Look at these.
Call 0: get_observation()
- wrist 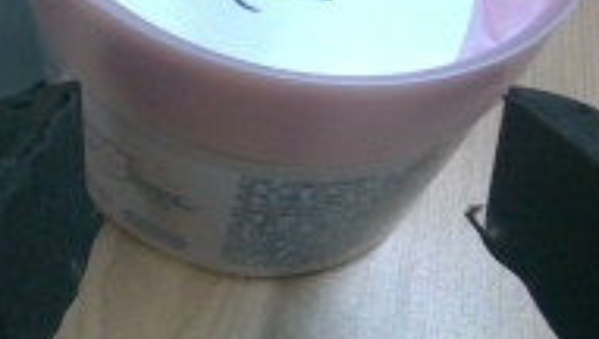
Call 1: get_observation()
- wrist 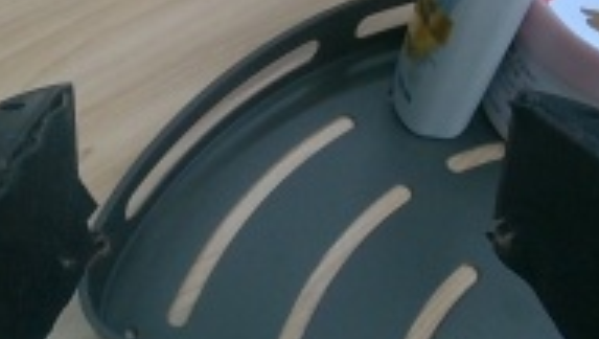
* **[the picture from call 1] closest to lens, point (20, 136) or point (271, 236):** point (20, 136)
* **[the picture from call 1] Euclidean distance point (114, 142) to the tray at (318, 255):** 98 mm
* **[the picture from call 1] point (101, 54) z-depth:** 311 mm
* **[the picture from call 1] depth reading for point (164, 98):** 301 mm
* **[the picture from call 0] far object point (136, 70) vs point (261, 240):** point (261, 240)
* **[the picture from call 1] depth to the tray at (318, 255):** 268 mm
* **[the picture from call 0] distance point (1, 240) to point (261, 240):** 65 mm
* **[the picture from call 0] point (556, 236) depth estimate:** 91 mm
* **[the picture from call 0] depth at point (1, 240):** 67 mm
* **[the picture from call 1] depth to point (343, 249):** 270 mm
